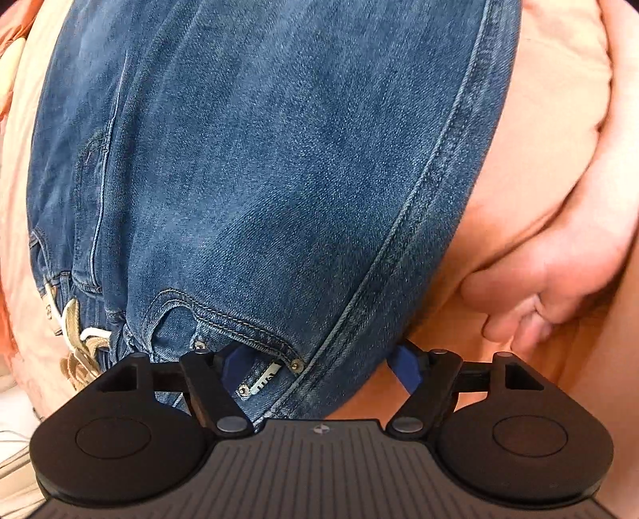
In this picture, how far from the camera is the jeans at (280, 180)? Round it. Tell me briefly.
Roughly 12 centimetres from the viewpoint.
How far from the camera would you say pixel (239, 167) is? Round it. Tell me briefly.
Somewhere near 13 centimetres.
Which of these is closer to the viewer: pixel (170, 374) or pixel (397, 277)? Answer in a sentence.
Pixel (170, 374) is the nearer one.
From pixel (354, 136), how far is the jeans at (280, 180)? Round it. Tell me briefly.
About 4 centimetres.
